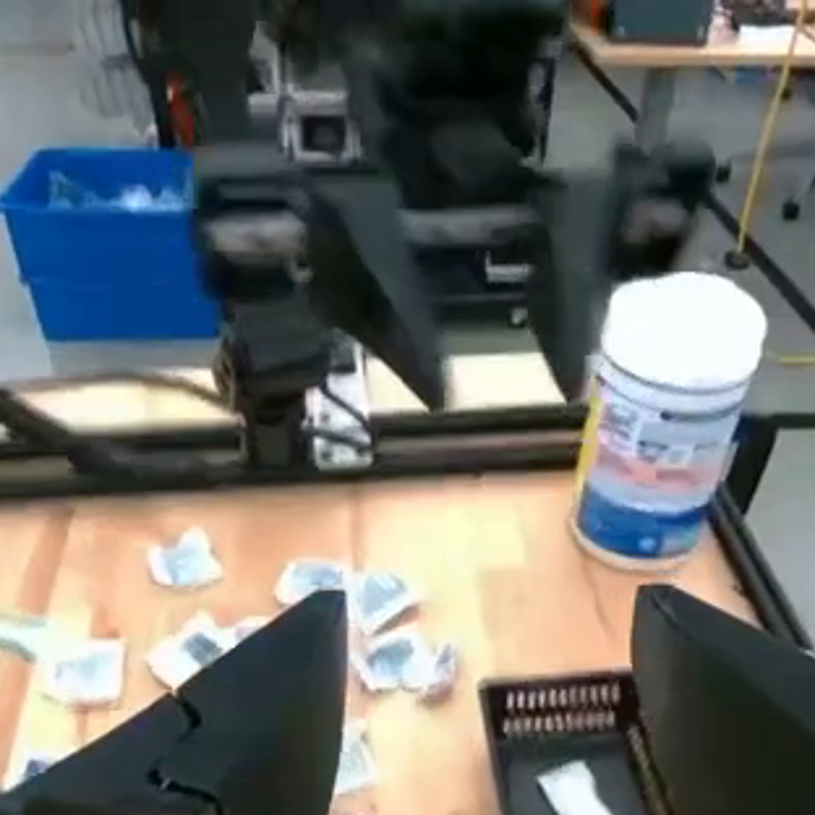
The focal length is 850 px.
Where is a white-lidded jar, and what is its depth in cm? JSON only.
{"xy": [670, 421], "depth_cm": 57.3}
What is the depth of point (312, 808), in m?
0.08
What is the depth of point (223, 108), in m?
0.60
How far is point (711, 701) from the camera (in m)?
0.08
